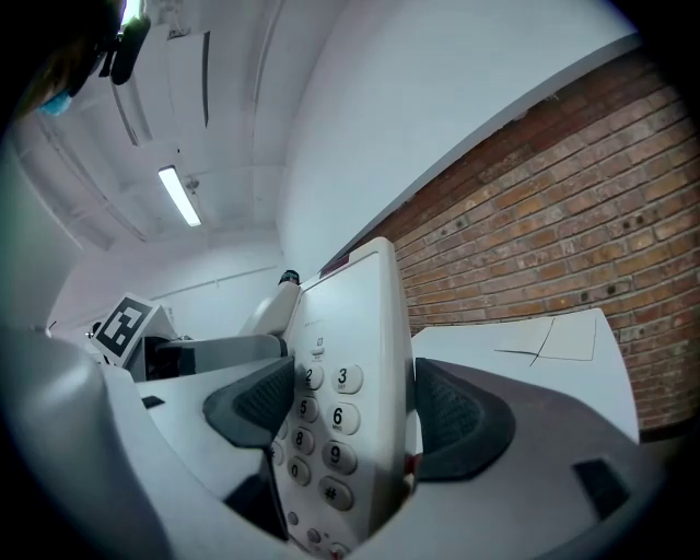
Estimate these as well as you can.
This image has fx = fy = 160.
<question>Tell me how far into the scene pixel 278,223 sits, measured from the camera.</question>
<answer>3072 mm</answer>
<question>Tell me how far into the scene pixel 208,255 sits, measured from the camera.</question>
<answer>2644 mm</answer>
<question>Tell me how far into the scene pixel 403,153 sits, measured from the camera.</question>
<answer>605 mm</answer>
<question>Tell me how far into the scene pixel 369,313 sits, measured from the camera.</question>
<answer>91 mm</answer>
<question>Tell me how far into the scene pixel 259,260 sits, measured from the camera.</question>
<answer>3102 mm</answer>
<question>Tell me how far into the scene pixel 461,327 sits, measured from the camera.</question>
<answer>698 mm</answer>
